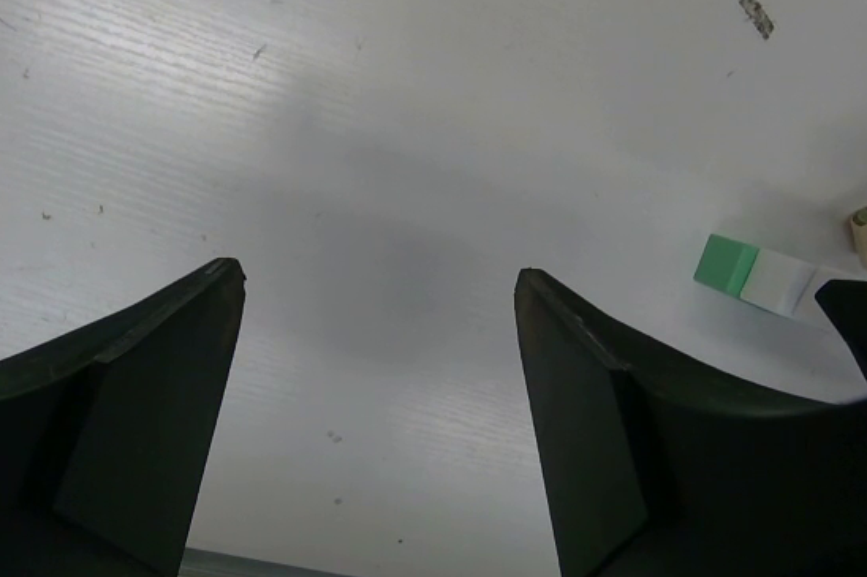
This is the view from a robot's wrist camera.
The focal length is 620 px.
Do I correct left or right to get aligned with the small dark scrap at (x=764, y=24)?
Hmm, right.
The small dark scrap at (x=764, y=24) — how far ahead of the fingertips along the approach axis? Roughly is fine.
About 22 centimeters, forward only.
